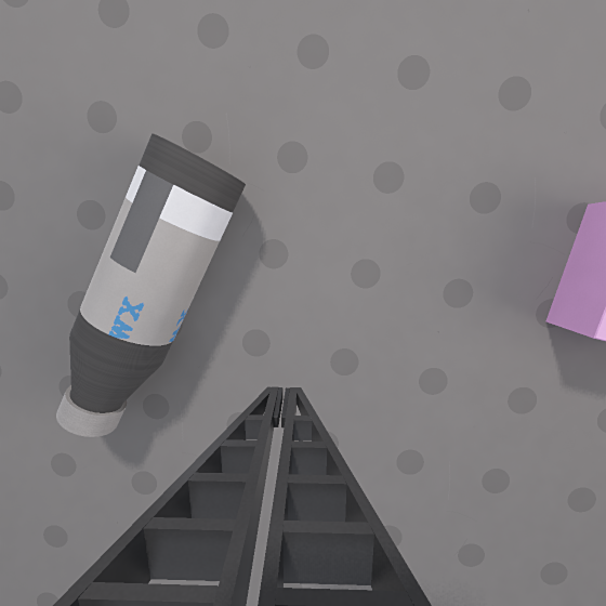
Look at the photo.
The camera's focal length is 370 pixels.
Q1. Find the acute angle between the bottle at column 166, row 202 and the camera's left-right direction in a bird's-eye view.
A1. ~63°

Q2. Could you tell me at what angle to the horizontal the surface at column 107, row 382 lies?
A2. ~31°

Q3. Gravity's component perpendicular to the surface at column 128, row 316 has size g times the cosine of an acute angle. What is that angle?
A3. ~16°

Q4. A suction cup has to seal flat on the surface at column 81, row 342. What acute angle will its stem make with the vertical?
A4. ~23°

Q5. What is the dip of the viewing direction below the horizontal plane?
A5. ~80°

